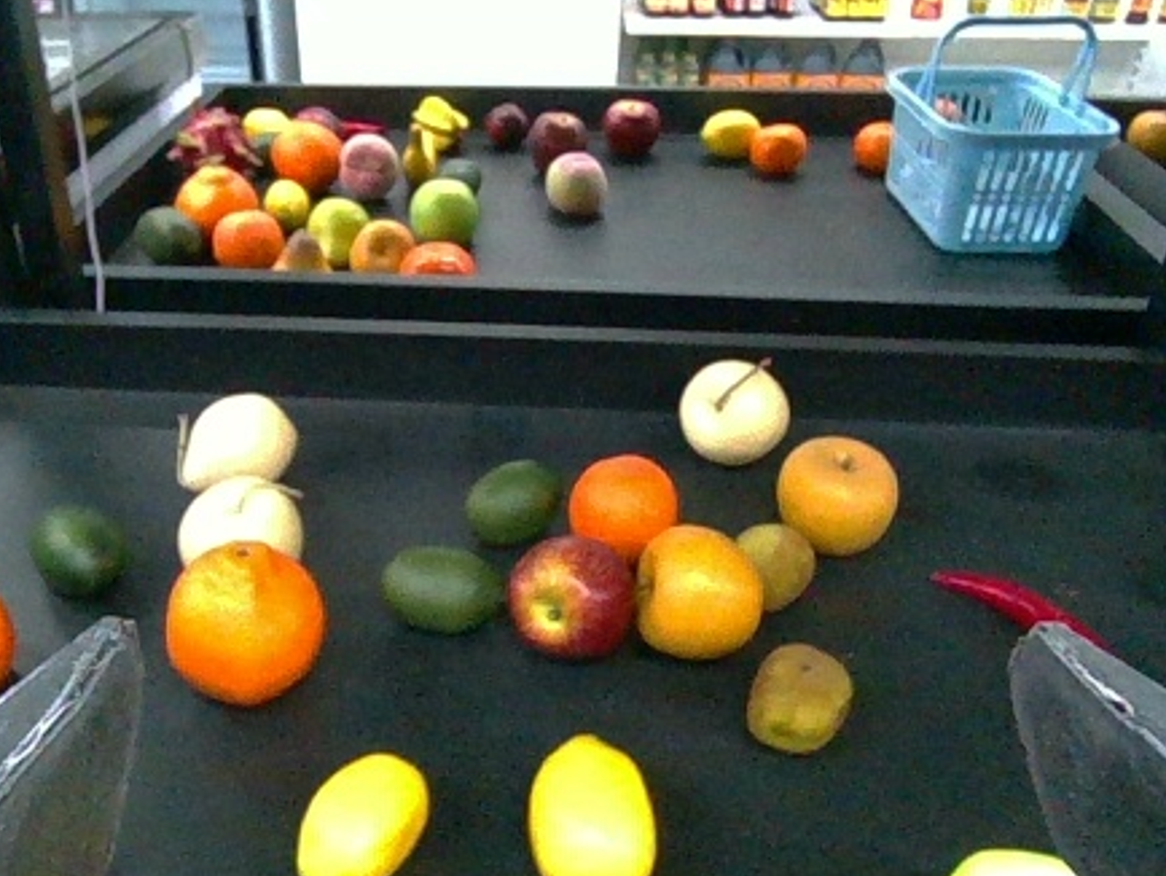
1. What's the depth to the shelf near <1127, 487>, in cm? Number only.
86.1
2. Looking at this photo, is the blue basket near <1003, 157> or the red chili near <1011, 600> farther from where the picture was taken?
blue basket
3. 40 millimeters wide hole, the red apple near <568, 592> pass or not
Nope
